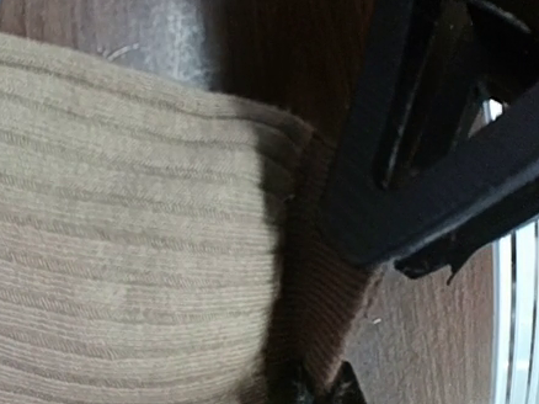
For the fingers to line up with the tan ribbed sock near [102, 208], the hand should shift 4 centimetres to the left.
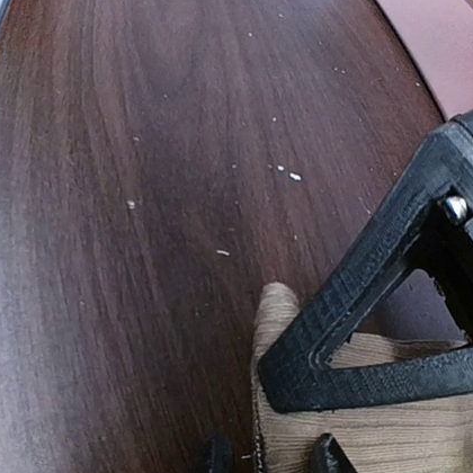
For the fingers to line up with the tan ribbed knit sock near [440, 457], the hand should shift 7 centimetres to the right.
